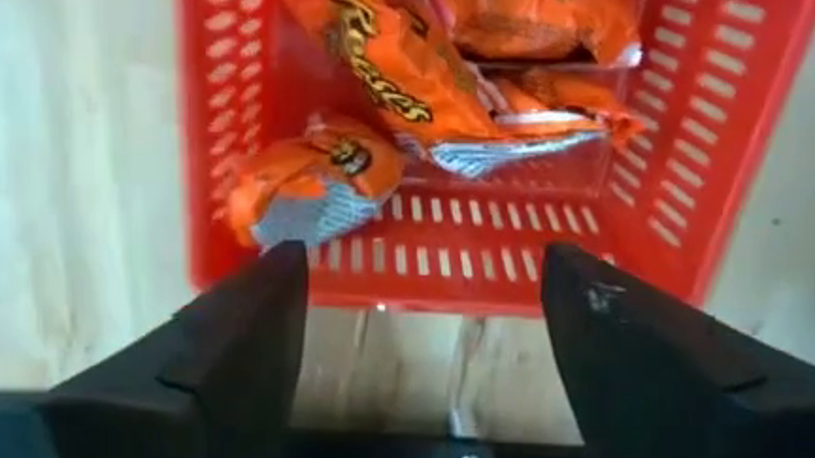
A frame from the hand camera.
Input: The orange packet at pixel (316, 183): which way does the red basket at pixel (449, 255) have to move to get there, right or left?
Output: left
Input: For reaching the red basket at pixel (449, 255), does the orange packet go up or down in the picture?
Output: down
